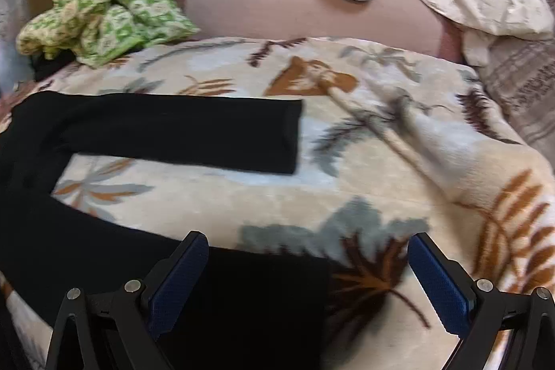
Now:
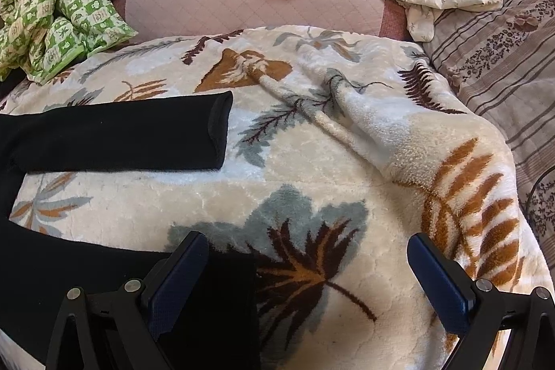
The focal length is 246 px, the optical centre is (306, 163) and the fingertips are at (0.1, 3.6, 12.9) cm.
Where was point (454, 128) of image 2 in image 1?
[512, 157]
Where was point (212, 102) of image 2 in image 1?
[285, 108]
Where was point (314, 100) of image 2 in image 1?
[381, 117]
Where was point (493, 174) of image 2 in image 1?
[541, 203]
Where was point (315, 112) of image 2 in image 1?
[384, 129]
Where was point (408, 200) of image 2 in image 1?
[468, 221]
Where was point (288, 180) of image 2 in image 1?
[360, 192]
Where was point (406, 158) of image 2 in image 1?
[470, 182]
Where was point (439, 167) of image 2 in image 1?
[499, 193]
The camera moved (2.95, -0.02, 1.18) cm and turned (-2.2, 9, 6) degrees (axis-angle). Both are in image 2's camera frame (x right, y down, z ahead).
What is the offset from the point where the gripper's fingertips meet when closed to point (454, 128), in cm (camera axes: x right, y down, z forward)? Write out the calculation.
In image 1: (512, 157)
Lens distortion: too large to triangulate
Estimated depth ≈ 15.3 cm
Right of the camera ≈ 10.6 cm
Down from the camera ≈ -2.5 cm
Offset = (right, down, depth) - fingertips = (10.6, -2.5, 15.3) - (0.1, 3.6, 12.9) = (10.5, -6.1, 2.4) cm
Between the fingers? no
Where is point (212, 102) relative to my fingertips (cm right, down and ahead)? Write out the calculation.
In image 1: (285, 108)
Lens distortion: too large to triangulate
Estimated depth ≈ 24.0 cm
Right of the camera ≈ -9.9 cm
Down from the camera ≈ -6.4 cm
Offset = (right, down, depth) - fingertips = (-9.9, -6.4, 24.0) - (0.1, 3.6, 12.9) = (-10.0, -10.0, 11.1) cm
Between the fingers? no
